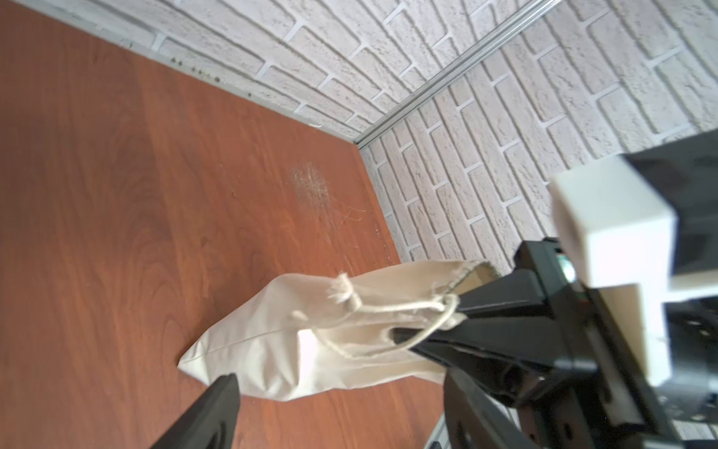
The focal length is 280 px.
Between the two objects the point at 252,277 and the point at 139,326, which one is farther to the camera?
the point at 252,277

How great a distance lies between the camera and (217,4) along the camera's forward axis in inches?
16.13

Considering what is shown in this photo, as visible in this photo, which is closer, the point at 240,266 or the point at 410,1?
the point at 240,266

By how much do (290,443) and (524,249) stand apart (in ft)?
1.15

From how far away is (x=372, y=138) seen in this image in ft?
2.93

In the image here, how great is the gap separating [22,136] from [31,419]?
23.8cm

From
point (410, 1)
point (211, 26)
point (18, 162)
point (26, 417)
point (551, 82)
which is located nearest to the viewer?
point (26, 417)

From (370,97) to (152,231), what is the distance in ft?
2.01

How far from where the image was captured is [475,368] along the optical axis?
150mm

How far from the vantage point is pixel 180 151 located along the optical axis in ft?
1.25

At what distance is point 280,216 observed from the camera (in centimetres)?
48.6

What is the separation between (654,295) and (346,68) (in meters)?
0.65

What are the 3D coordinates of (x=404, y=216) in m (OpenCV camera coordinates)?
(0.133, -0.020, 0.845)

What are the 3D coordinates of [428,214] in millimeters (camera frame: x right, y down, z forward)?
(195, -26, 803)

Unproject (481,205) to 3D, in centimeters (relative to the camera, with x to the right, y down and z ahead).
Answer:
(31.0, -4.5, 72.9)

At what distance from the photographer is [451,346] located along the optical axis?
0.503 ft

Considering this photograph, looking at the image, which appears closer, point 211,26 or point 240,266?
point 240,266

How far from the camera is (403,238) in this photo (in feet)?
2.78

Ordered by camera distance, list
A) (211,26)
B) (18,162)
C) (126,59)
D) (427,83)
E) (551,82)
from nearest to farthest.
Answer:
(18,162), (126,59), (211,26), (551,82), (427,83)

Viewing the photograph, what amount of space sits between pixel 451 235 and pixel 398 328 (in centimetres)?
64.8

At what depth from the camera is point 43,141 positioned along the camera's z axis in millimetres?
262

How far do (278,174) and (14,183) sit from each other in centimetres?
33.4

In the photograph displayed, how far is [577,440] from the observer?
12.5 cm
